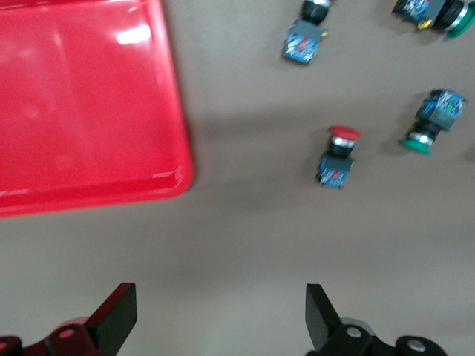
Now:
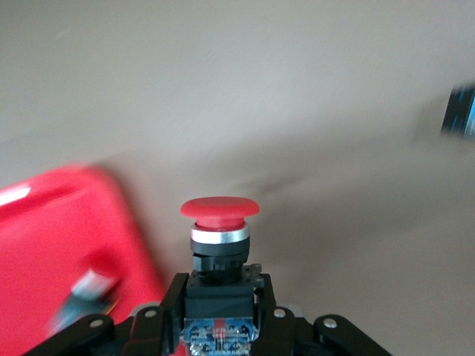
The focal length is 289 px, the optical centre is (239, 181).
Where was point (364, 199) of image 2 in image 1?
[328, 53]
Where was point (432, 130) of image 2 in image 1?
[384, 11]
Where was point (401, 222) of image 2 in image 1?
[347, 75]
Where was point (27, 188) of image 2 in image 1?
out of view
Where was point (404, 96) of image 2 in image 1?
out of view
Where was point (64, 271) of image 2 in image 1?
[95, 64]
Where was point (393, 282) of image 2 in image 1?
[332, 118]
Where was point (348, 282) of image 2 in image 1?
[304, 113]
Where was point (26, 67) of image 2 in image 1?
out of view
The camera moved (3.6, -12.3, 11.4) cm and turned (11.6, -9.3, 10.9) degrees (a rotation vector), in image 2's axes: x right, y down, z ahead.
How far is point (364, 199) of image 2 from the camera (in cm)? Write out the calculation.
Match in image 1: (328, 53)
Lens distortion: small
Without the rotation = (328, 53) rotated by (-11.6, 9.3, -10.9) degrees = (353, 94)
Shift in y = 94 − 199 = -105 px
Pixels from centre = 94 − 181 = -87 px
Depth = (focal length × move down − pixels from centre × move ahead) ÷ shift = (289 × (-12.3) − (-87) × 11.4) ÷ (-105) = (-3554.7 − (-991.8)) ÷ (-105) = -2562.9 ÷ (-105) = 24.4 cm
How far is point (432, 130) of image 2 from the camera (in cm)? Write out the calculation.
Match in image 1: (384, 11)
Lens distortion: small
Without the rotation = (384, 11) rotated by (-11.6, 9.3, -10.9) degrees = (399, 44)
Shift in y = 44 − 130 = -86 px
Pixels from centre = 44 − 181 = -137 px
Depth = (focal length × move down − pixels from centre × move ahead) ÷ shift = (289 × (-12.3) − (-137) × 11.4) ÷ (-86) = (-3554.7 − (-1561.8)) ÷ (-86) = -1992.9 ÷ (-86) = 23.2 cm
